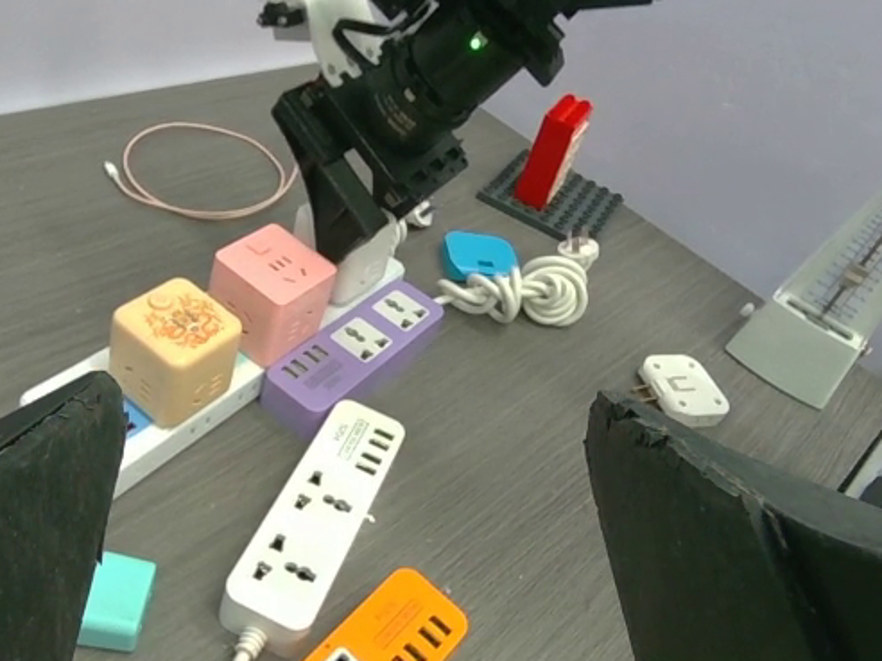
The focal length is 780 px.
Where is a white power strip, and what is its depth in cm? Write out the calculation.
Pixel: (284, 575)
Opposite edges: (271, 507), (351, 544)
Size in the image = sqrt((351 - 271)**2 + (544 - 507)**2) = 88 px
Actual size ~ 4.8 cm
Depth = focal length * actual size / size in the image = 780 * 4.8 / 88 = 42.5 cm
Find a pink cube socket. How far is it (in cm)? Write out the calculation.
Pixel: (273, 276)
Opposite edges: (247, 234), (304, 340)
Size in the image = sqrt((304 - 247)**2 + (340 - 234)**2) = 120 px
Actual size ~ 7.9 cm
Depth = focal length * actual size / size in the image = 780 * 7.9 / 120 = 51.4 cm
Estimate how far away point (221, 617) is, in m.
0.40
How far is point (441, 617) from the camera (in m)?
0.40
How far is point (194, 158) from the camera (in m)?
0.72
